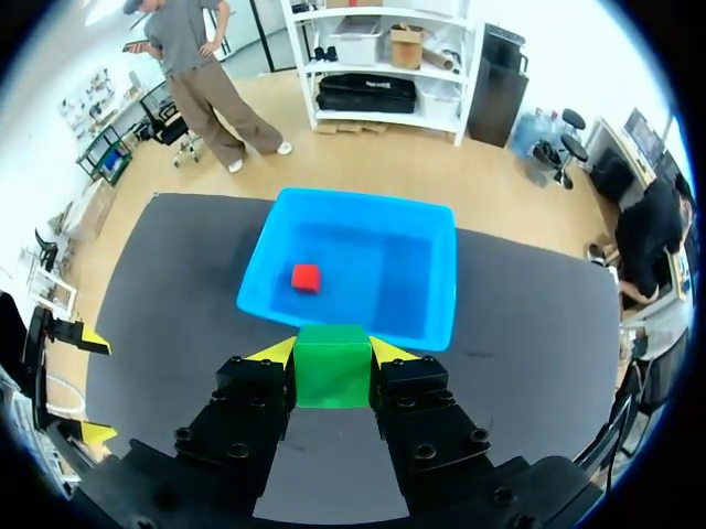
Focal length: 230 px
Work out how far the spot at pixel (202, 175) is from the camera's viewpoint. around 160.6 centimetres
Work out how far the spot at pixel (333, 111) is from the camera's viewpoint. around 146.4 centimetres
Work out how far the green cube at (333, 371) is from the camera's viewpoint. around 9.4 centimetres
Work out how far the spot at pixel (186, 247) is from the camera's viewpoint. around 36.4 centimetres
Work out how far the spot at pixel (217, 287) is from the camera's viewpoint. around 32.8 centimetres
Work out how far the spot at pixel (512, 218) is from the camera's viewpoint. around 111.8 centimetres
